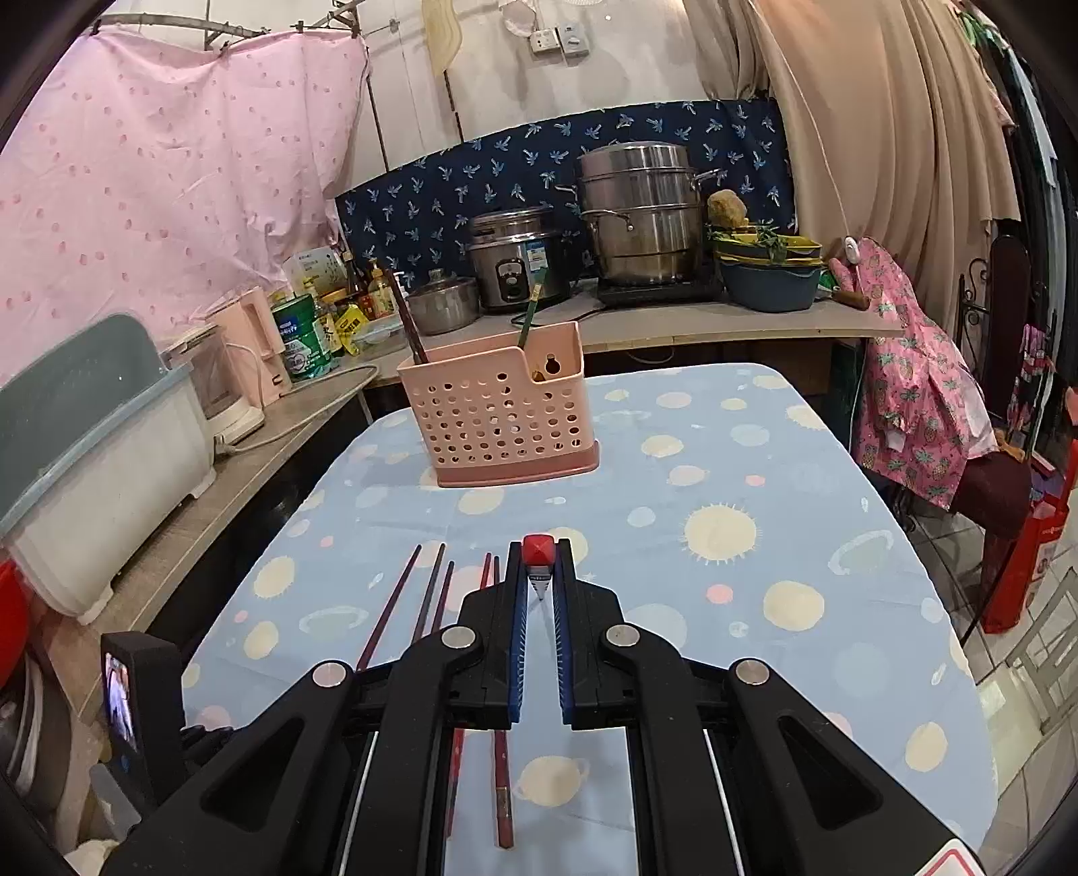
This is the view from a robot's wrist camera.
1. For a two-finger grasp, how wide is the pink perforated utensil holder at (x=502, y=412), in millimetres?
~181 mm
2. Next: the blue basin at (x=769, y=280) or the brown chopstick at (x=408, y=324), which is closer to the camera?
the brown chopstick
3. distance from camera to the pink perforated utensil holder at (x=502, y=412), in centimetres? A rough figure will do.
~41 cm
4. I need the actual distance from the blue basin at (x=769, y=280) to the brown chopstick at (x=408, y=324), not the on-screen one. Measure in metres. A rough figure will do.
~0.65 m
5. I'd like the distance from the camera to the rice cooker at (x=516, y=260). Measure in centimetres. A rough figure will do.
~91 cm
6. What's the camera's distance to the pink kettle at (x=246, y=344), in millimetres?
~667 mm
